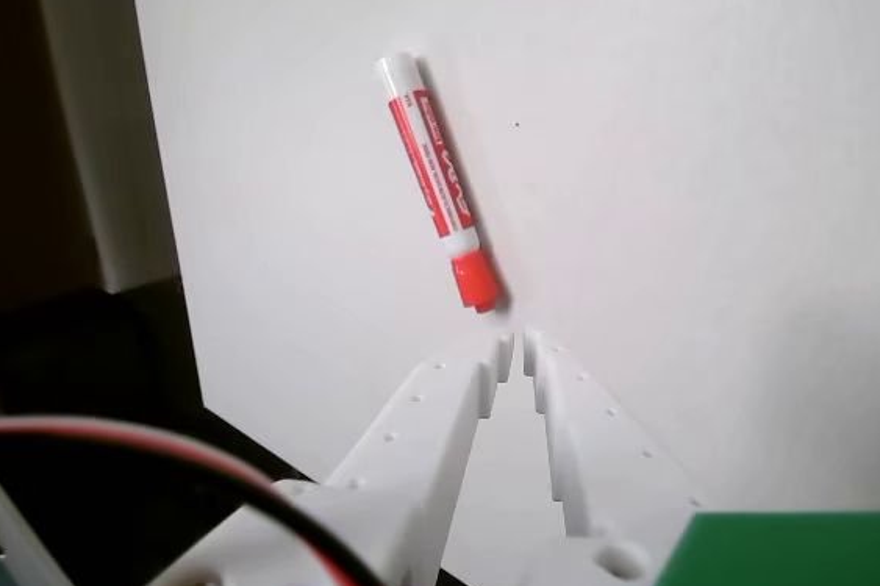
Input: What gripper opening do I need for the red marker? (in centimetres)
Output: 1.8
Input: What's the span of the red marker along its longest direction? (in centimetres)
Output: 12.3
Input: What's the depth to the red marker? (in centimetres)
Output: 24.3
